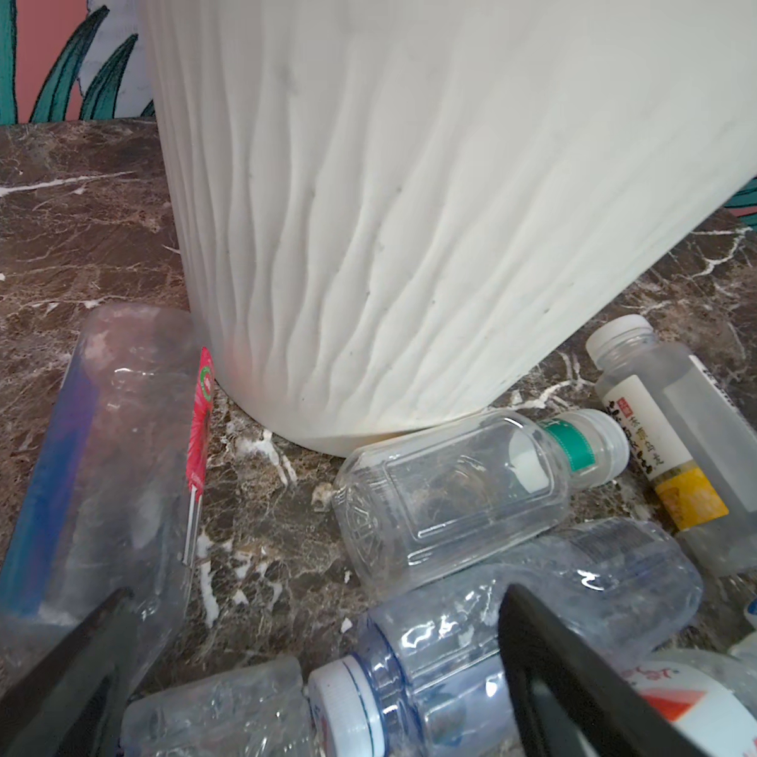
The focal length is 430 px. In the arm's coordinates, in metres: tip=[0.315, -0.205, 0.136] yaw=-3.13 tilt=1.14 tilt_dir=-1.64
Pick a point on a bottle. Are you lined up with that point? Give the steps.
Bottle: pixel (745, 522)
Going straight down, the gripper lands at: (260, 666)
Gap right in the picture ≈ 0.243 m
Gap up in the picture ≈ 0.056 m
Picture right, in the arm's axes = (cos(yaw), sin(yaw)) = (cos(-3.13), sin(-3.13)) = (-1.000, -0.012)
Picture up, in the arm's axes = (-sin(yaw), cos(yaw)) = (0.012, -1.000)
Move = gap right · picture right + gap up · picture up = 0.243 · (-1.000, -0.012) + 0.056 · (0.012, -1.000) = (-0.242, -0.059) m
Goal = tip + move = (0.315, -0.205) + (-0.242, -0.059) = (0.073, -0.264) m
Length of the move = √((-0.242)² + (-0.059)²) = 0.249 m
Lined up (within 0.02 m)? 0.249 ≥ 0.02, so no
